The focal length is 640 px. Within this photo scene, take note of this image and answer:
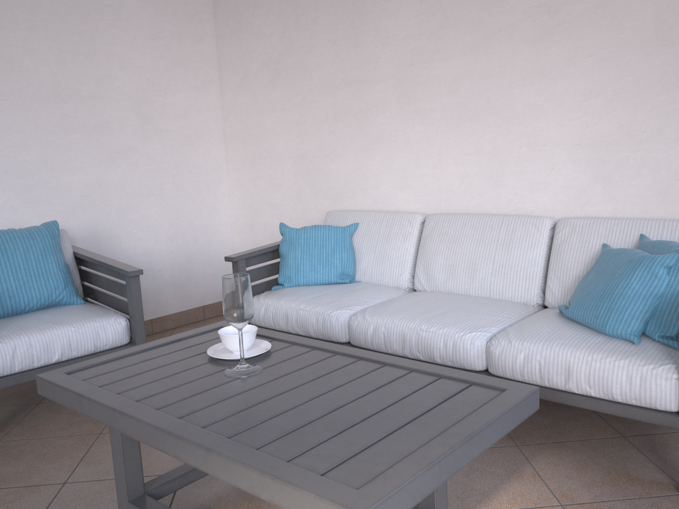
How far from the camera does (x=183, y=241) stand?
13.8 feet

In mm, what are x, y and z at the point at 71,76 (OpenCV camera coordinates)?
(-1490, -990, 3571)

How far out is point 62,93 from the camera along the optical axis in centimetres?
354

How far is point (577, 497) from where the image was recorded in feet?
6.41

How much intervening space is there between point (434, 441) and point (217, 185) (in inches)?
130

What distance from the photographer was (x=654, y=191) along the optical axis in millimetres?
2612

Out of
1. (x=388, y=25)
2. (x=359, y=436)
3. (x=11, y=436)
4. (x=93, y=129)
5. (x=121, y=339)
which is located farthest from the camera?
(x=93, y=129)

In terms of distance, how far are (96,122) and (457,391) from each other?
290cm

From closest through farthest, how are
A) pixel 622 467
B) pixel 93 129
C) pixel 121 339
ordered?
pixel 622 467 < pixel 121 339 < pixel 93 129

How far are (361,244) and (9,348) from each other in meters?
1.69

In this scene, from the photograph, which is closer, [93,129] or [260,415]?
[260,415]

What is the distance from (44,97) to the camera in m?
3.47

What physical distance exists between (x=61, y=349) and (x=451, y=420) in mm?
1954

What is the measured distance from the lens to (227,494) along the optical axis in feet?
6.86

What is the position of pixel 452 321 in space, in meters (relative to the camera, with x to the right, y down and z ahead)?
(0.44, 0.26, 2.51)

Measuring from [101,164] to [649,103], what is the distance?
2.90 metres

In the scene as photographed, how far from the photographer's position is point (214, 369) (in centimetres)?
189

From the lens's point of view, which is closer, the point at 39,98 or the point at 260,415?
the point at 260,415

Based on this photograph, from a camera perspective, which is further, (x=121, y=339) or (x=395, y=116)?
(x=395, y=116)

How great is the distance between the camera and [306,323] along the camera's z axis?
2.92m

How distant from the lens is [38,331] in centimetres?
273

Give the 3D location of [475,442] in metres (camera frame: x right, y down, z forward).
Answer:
(0.29, 0.41, 1.37)

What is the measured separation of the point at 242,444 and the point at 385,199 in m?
2.33
